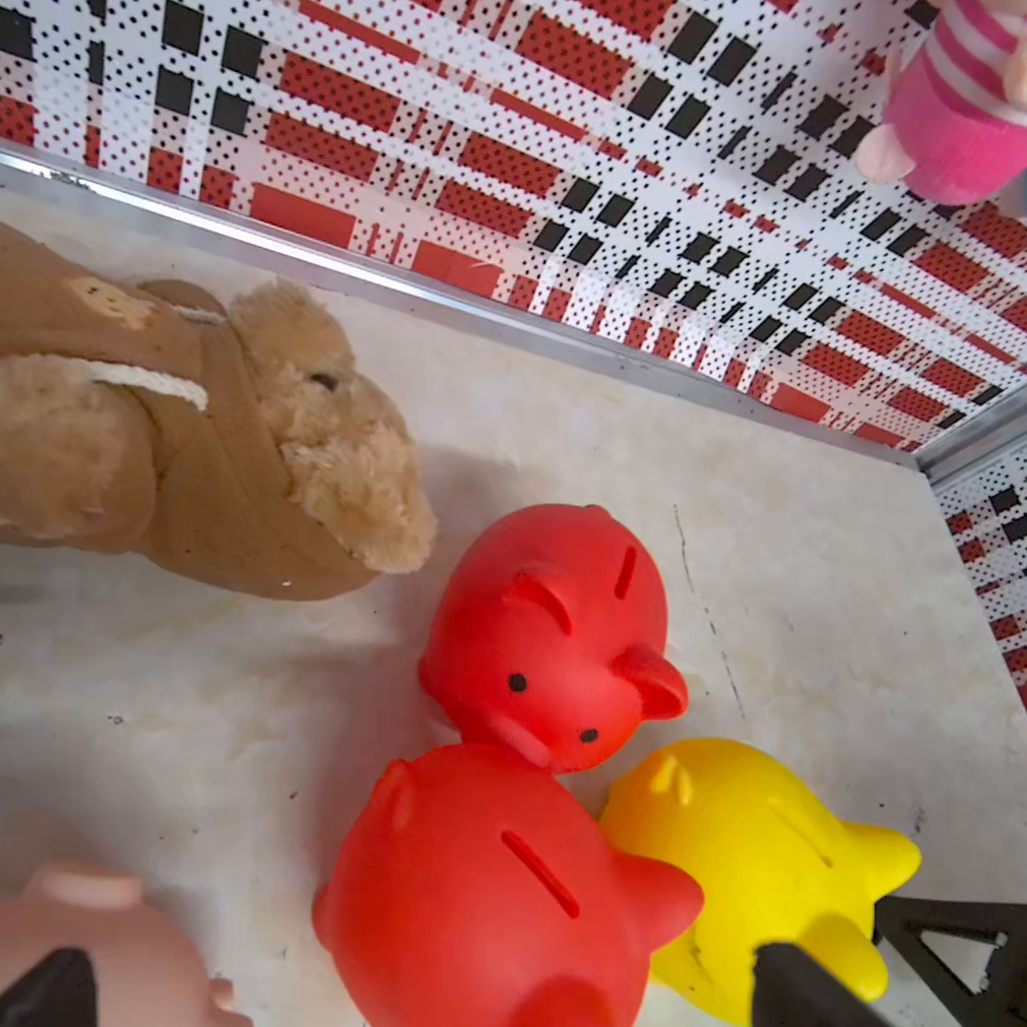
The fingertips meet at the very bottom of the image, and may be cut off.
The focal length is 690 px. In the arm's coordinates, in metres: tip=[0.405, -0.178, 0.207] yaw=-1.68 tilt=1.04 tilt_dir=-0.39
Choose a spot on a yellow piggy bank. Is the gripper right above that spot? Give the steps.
Yellow piggy bank: pixel (710, 807)
Spot straight below the gripper: (232, 994)
Offset right in the image ~ 0.190 m
Offset up in the image ~ 0.064 m
Image right, in the arm's axes = (cos(yaw), sin(yaw)) = (cos(-1.68), sin(-1.68)) = (-0.109, -0.994)
Image up, in the arm's axes = (-sin(yaw), cos(yaw)) = (0.994, -0.109)
Move = offset right * image right + offset up * image up = 0.190 * (-0.109, -0.994) + 0.064 * (0.994, -0.109) = (0.043, -0.196) m
New position = tip + move = (0.405, -0.178) + (0.043, -0.196) = (0.448, -0.374) m
Distance to move = sqrt(0.043**2 + (-0.196)**2) = 0.201 m
Lined up (within 0.02 m)? 0.201 >= 0.02, so no
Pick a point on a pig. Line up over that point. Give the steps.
Pig: pixel (548, 670)
Spot straight below the gripper: (232, 994)
Offset right in the image ~ 0.104 m
Offset up in the image ~ 0.103 m
Image right, in the arm's axes = (cos(yaw), sin(yaw)) = (cos(-1.68), sin(-1.68)) = (-0.109, -0.994)
Image up, in the arm's axes = (-sin(yaw), cos(yaw)) = (0.994, -0.109)
Move = offset right * image right + offset up * image up = 0.104 * (-0.109, -0.994) + 0.103 * (0.994, -0.109) = (0.091, -0.115) m
New position = tip + move = (0.405, -0.178) + (0.091, -0.115) = (0.496, -0.293) m
Distance to move = sqrt(0.091**2 + (-0.115)**2) = 0.147 m
Lined up before the move (within 0.02 m)? 0.147 >= 0.02, so no
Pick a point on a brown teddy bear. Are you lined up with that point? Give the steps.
Brown teddy bear: pixel (40, 404)
Spot straight below the gripper: (232, 994)
Offset right in the image ~ -0.076 m
Offset up in the image ~ 0.118 m
Image right, in the arm's axes = (cos(yaw), sin(yaw)) = (cos(-1.68), sin(-1.68)) = (-0.109, -0.994)
Image up, in the arm's axes = (-sin(yaw), cos(yaw)) = (0.994, -0.109)
Move = offset right * image right + offset up * image up = -0.076 * (-0.109, -0.994) + 0.118 * (0.994, -0.109) = (0.126, 0.063) m
New position = tip + move = (0.405, -0.178) + (0.126, 0.063) = (0.531, -0.115) m
Distance to move = sqrt(0.126**2 + 0.063**2) = 0.141 m
Lined up (within 0.02 m)? 0.141 >= 0.02, so no
